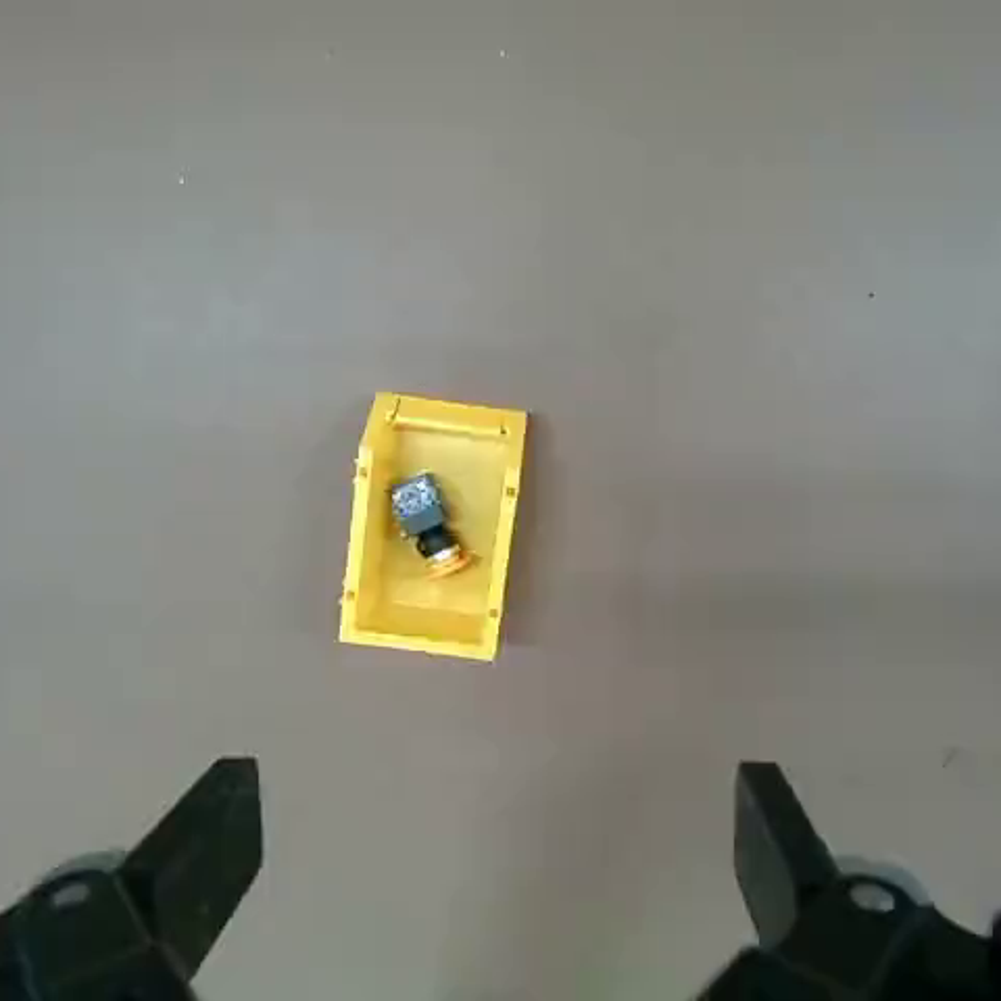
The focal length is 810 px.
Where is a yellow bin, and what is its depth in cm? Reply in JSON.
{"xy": [428, 618], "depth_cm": 63.3}
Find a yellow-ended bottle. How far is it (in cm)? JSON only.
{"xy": [420, 507], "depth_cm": 61.3}
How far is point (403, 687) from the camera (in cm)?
66.8
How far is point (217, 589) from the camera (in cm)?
65.2
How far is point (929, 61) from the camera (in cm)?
61.0
